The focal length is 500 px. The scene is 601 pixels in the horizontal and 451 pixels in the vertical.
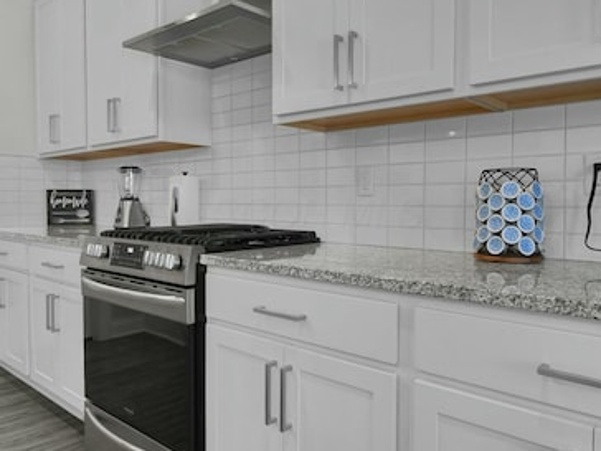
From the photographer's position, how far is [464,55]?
4.46 feet

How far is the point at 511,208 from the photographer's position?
144 centimetres

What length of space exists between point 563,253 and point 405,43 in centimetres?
79

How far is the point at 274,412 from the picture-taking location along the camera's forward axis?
1428 millimetres

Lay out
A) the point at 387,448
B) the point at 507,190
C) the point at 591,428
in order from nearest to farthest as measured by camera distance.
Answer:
the point at 591,428 → the point at 387,448 → the point at 507,190

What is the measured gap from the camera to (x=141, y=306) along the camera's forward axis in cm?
179

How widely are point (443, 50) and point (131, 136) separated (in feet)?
5.73

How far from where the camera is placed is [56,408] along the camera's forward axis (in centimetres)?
267

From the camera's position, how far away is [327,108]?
5.48ft

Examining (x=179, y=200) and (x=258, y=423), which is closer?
(x=258, y=423)

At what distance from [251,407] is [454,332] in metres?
0.71

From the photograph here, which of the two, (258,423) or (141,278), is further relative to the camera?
(141,278)

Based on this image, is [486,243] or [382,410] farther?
[486,243]

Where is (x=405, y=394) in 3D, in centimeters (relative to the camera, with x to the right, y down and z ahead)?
(24, 38, 115)

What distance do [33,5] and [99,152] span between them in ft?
3.80

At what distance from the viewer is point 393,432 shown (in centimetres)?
117

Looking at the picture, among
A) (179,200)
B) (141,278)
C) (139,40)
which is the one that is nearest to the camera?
(141,278)

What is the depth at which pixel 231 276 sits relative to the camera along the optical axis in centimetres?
155

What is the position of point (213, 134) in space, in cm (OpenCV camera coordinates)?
(-45, -48, 263)

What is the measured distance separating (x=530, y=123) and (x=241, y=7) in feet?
3.61

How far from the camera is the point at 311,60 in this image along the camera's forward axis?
5.56ft

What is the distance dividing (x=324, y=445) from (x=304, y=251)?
25.1 inches

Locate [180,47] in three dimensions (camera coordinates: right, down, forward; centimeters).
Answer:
(-55, -83, 232)
